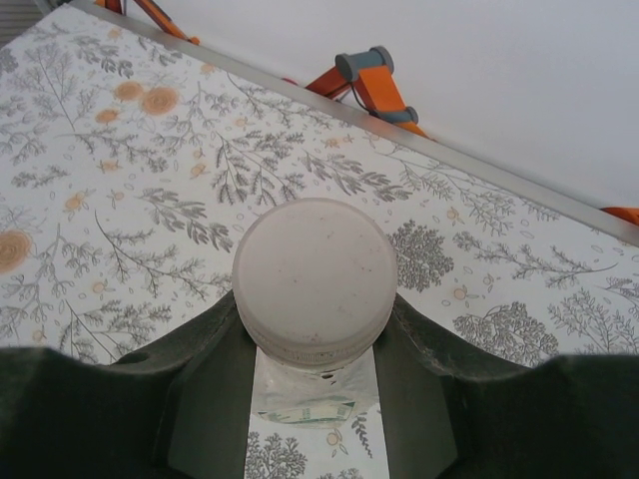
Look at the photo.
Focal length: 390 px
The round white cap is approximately 1.6 in in width.
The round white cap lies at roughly 3.9 in from the camera.
